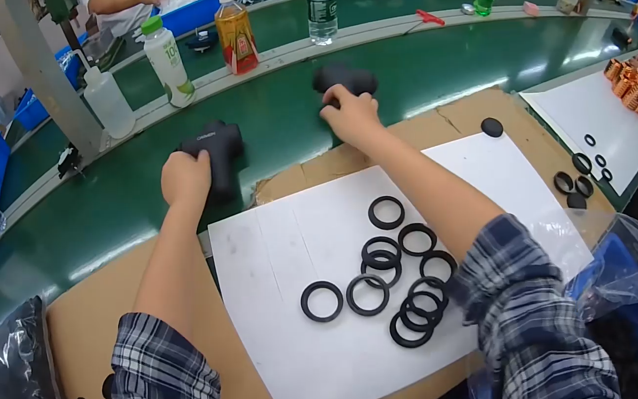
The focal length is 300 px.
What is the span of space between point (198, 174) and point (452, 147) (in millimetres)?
385

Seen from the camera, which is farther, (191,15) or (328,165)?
(191,15)

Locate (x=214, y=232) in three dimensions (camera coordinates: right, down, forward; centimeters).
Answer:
(-15.1, 4.7, 41.5)

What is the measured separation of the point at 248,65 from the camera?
590 millimetres

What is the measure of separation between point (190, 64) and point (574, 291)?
954 mm

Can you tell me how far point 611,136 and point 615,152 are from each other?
0.172ft

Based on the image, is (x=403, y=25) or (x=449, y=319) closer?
(x=449, y=319)

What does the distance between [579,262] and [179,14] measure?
109.5 cm

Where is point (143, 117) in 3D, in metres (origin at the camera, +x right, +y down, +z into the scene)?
(-0.390, -0.174, 0.562)

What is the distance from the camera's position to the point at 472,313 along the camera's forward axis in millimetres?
236

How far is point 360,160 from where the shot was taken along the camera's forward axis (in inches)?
18.07

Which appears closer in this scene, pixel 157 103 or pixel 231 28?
pixel 231 28

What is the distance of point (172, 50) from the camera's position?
1.496 feet

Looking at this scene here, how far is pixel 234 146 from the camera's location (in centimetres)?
46.3

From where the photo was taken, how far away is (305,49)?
2.067 ft

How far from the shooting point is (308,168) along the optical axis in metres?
0.455

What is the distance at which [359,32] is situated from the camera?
0.646 meters

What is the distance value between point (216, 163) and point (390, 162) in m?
0.253

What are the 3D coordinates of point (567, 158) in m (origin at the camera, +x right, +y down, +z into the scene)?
(0.459, -0.077, 0.420)

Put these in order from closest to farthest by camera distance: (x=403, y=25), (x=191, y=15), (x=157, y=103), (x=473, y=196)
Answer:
(x=473, y=196) < (x=157, y=103) < (x=403, y=25) < (x=191, y=15)

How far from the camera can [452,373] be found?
280 millimetres

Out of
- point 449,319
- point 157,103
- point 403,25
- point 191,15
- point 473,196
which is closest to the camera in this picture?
point 473,196

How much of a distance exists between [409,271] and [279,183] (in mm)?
223
